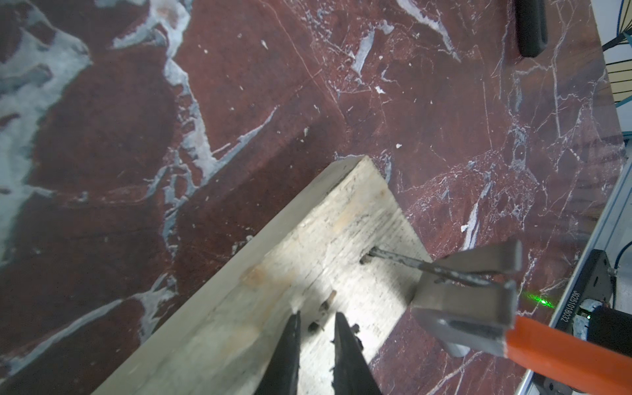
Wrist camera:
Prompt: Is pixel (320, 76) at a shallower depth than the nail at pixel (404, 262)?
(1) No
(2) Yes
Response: (1)

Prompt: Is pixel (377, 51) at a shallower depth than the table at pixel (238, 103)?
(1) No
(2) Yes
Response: (1)

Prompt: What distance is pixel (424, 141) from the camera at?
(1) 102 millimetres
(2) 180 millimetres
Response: (2)

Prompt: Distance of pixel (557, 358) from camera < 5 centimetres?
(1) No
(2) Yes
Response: (1)

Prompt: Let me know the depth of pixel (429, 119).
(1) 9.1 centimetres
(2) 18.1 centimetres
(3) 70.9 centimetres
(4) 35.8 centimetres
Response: (2)

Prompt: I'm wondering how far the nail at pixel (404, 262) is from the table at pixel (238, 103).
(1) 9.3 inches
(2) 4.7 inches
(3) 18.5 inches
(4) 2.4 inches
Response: (2)

